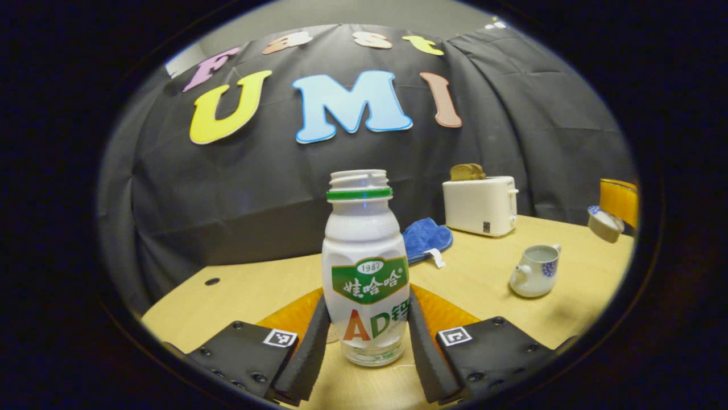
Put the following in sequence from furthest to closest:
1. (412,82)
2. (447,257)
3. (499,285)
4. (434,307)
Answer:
1. (412,82)
2. (447,257)
3. (499,285)
4. (434,307)

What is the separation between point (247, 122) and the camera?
439mm

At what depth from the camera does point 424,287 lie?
287 mm

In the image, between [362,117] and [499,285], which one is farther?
[362,117]

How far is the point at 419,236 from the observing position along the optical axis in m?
0.459

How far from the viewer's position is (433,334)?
71 millimetres

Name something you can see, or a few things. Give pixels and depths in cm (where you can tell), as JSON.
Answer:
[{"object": "bottle", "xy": [365, 268], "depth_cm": 9.2}, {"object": "lid", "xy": [604, 221]}]

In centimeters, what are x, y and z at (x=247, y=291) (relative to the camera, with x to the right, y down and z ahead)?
(-30.7, 24.4, 35.2)

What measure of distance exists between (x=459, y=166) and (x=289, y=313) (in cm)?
57.7

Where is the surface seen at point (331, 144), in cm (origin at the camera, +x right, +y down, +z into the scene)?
(-9.7, -21.1, 49.1)

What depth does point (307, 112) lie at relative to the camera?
1.475 ft

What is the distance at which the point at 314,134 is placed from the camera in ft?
1.529

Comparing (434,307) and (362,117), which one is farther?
(362,117)

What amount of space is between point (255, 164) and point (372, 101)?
1.413 feet

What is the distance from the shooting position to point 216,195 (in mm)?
447

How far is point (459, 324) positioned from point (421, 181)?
554 mm

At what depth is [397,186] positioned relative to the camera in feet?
1.839

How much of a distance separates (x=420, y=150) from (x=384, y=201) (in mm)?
537
